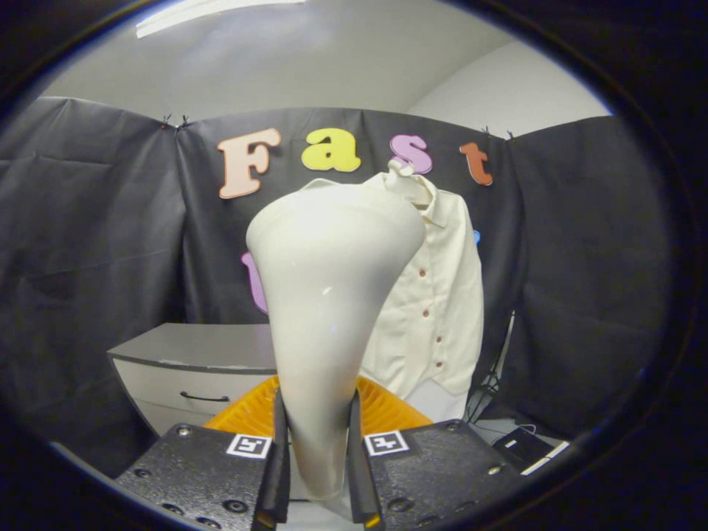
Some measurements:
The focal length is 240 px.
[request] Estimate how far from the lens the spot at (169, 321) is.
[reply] About 61.4 centimetres
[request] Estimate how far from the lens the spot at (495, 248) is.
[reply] About 102.3 centimetres
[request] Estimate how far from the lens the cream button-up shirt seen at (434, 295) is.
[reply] About 48.9 centimetres
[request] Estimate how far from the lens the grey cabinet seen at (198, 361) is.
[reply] About 37.7 centimetres
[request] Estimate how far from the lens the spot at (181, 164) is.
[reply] About 67.4 centimetres
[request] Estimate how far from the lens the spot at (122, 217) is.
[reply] About 44.9 centimetres
